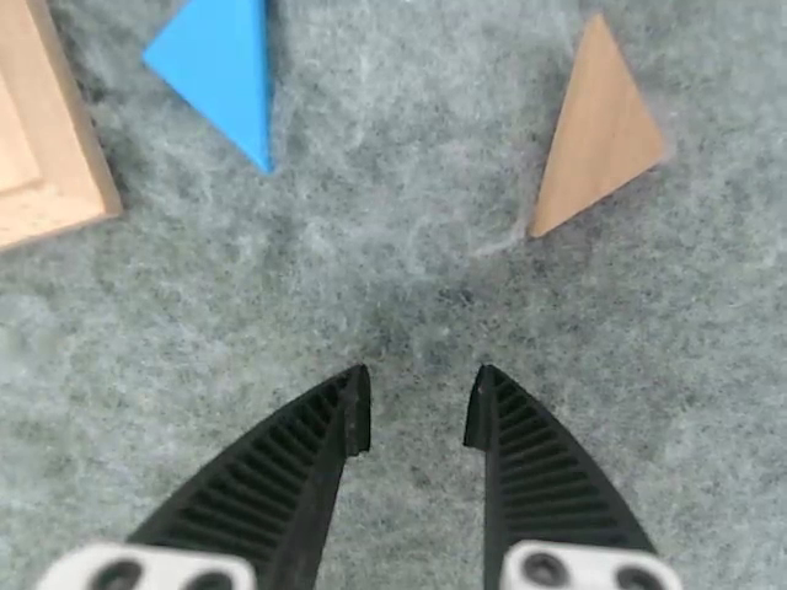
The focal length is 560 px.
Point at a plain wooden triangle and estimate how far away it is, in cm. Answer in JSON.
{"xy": [597, 129], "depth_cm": 12.2}
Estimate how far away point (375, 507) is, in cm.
14.0
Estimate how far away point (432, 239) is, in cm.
13.2
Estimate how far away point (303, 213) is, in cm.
12.9
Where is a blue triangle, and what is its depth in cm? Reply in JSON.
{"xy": [223, 63], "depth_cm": 11.6}
